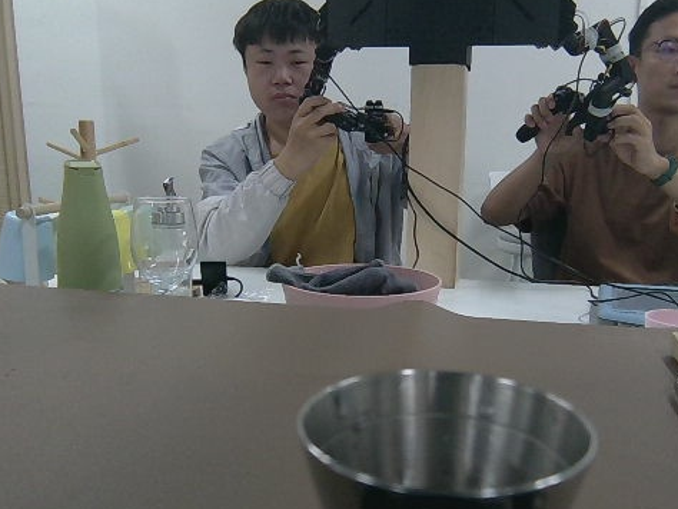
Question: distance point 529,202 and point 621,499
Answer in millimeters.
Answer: about 1317 millimeters

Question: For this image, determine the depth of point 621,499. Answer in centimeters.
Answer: about 29.5 centimeters

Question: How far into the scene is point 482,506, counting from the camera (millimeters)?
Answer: about 83 millimeters

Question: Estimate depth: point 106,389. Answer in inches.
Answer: about 16.9 inches

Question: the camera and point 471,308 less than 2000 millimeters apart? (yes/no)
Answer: yes

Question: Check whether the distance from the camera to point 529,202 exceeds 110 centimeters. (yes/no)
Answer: yes

